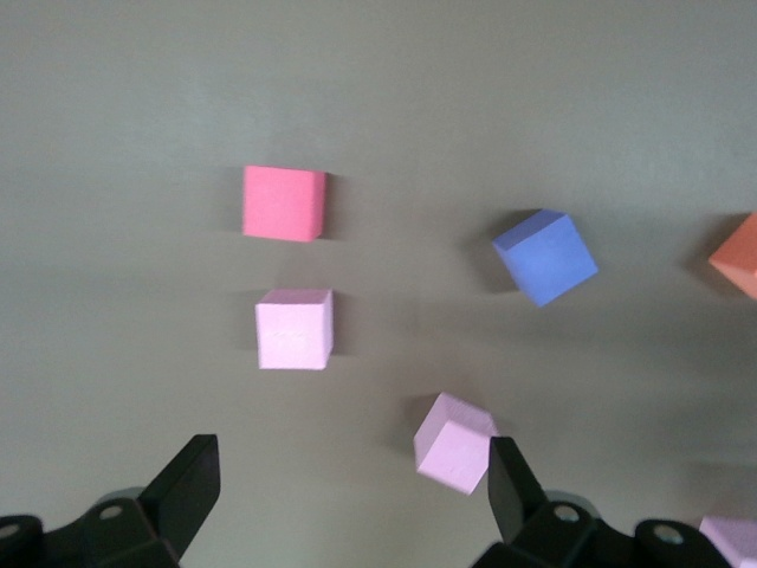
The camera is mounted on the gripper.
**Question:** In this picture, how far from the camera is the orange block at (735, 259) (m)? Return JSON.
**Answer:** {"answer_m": 0.422}

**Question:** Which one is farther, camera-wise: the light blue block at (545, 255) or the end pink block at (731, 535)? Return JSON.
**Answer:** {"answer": "end pink block"}

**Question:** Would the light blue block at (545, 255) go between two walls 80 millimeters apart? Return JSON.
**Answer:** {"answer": true}

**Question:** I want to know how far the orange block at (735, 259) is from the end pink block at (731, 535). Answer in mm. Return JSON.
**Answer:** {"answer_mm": 311}

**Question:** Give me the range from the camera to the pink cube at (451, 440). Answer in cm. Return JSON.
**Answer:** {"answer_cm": 44.1}

